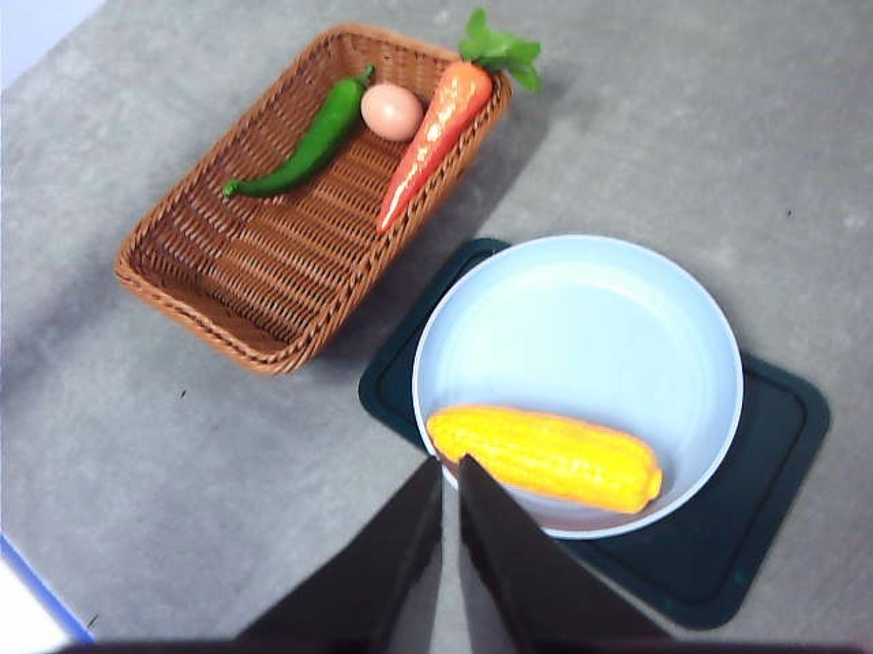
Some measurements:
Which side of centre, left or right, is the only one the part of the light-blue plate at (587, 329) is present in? Right.
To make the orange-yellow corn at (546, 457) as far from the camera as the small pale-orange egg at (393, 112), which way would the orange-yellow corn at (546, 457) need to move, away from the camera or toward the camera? Away from the camera.
